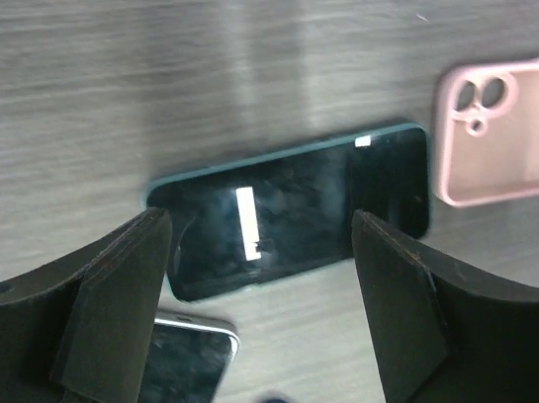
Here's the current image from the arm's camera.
The empty pink phone case at (x=510, y=130) is located 162mm from the end effector's fingertips.
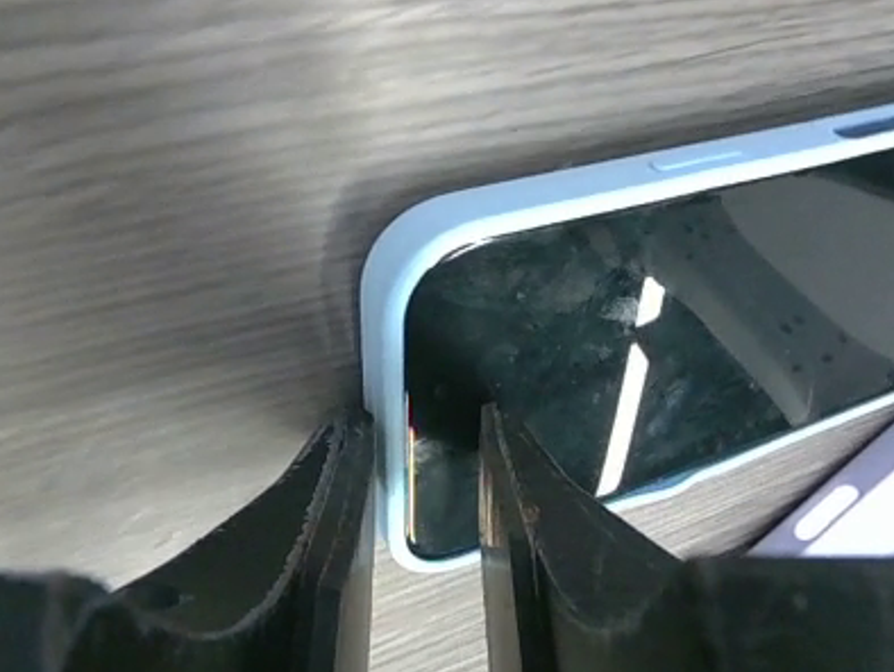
The light-blue phone case at (x=386, y=305) is located 30mm from the end effector's fingertips.
